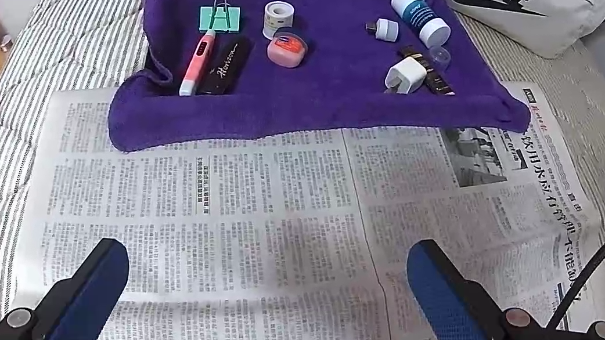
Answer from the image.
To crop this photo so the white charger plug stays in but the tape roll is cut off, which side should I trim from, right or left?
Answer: Left
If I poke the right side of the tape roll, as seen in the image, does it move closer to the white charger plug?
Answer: No
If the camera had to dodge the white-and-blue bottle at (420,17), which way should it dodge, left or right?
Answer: Left
